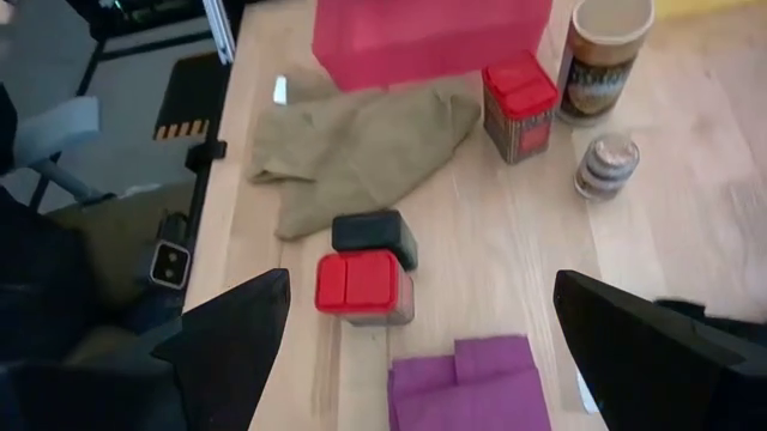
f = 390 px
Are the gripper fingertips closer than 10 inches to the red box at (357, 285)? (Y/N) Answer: Y
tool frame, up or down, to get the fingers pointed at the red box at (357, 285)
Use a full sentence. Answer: To aim directly at the red box at (357, 285), the end effector must shift, in its own frame, down.
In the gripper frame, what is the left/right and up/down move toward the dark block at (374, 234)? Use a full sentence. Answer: Aligning the claw with the dark block at (374, 234) in the end effector's frame takes 0.8 inches left and 2.6 inches down.
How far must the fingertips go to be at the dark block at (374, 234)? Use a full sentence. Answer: The distance separating the dark block at (374, 234) from the fingertips is 7.9 inches.
